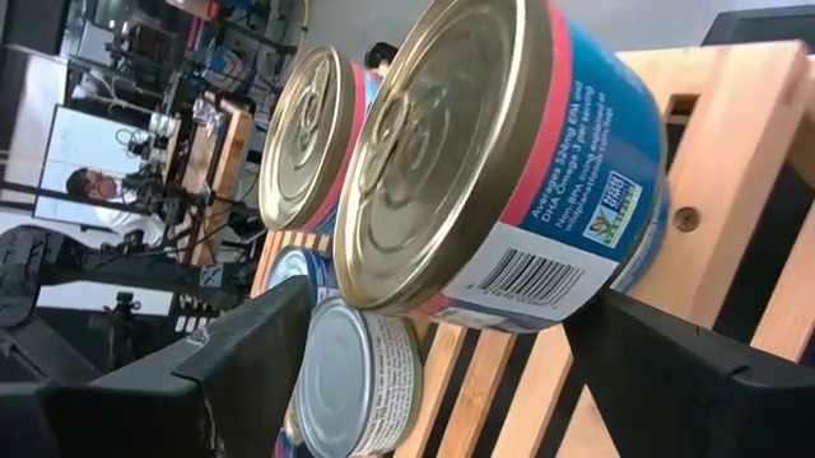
The straight-line distance between the gripper tips and the can located at (x=329, y=93) is 4.2 in.
Looking through the wrist camera, the vertical separation between the gripper's forward line and the gold lid located at (x=451, y=126) is 1.8 in up.
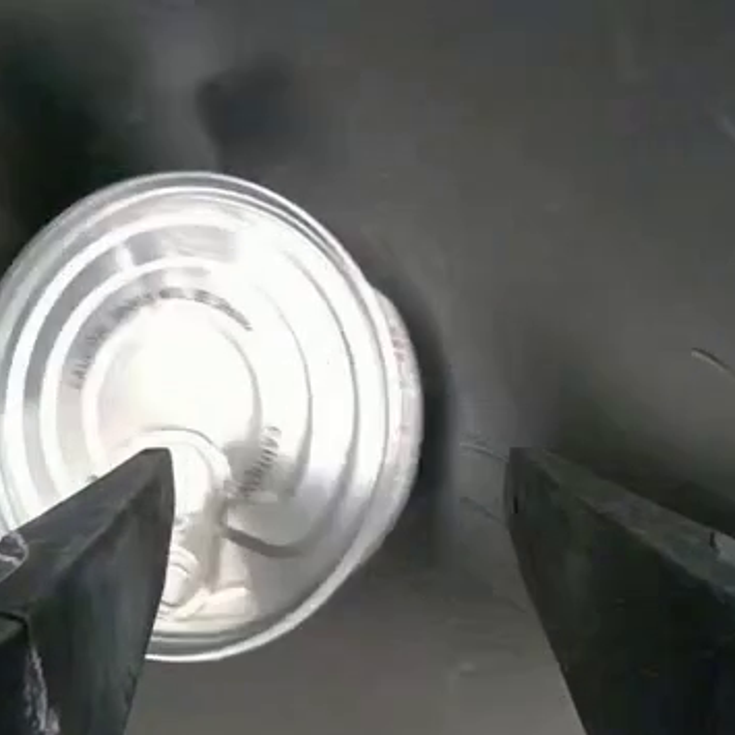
The straight-line distance between the gripper tips and the silver-lidded can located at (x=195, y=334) is 1.6 in.
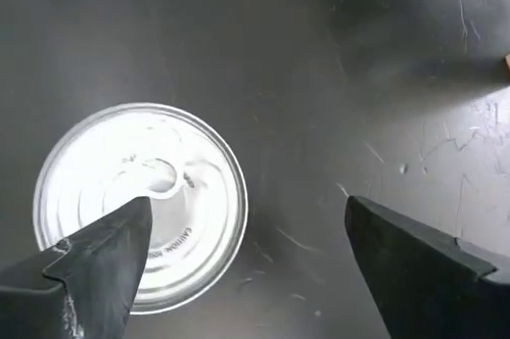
The straight-line distance between the gripper tips and the can is 2.5 in.
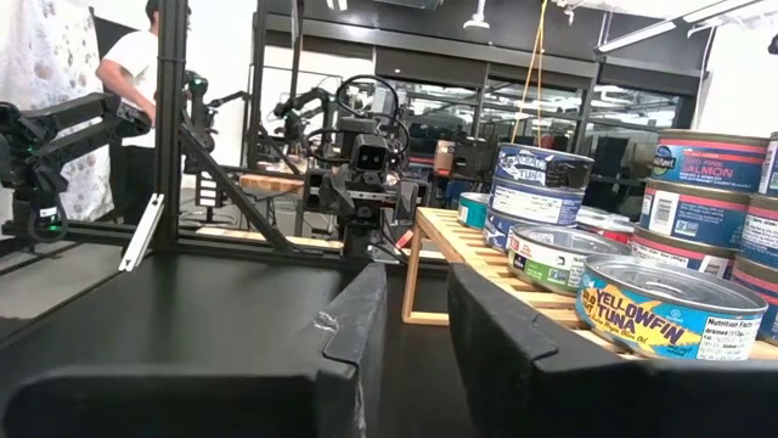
The straight-line distance between the gripper tips and the lid located at (x=671, y=284) is 7.2 in.
